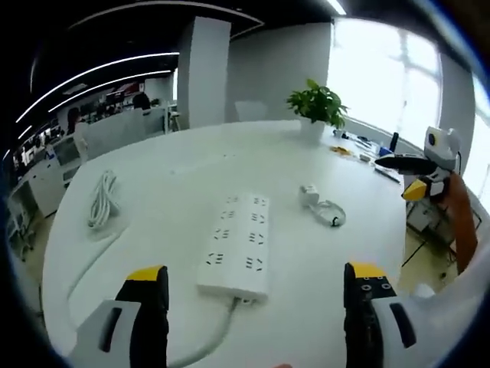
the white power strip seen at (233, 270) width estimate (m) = 0.088
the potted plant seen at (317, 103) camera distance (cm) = 71.7
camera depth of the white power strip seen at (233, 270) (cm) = 18.2
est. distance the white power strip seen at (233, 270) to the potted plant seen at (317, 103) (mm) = 857
